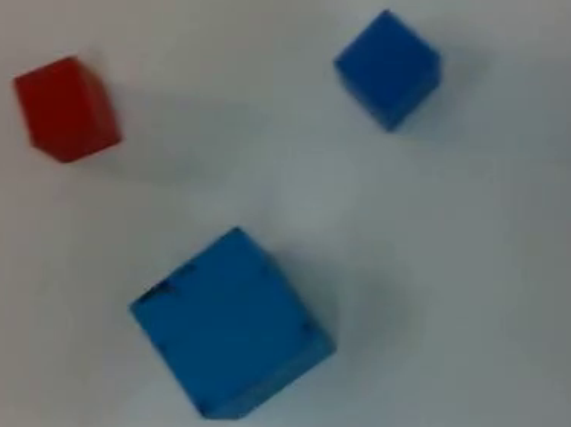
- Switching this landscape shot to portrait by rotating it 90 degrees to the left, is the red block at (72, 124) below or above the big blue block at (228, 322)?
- below
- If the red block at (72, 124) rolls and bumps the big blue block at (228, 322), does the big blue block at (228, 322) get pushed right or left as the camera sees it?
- right
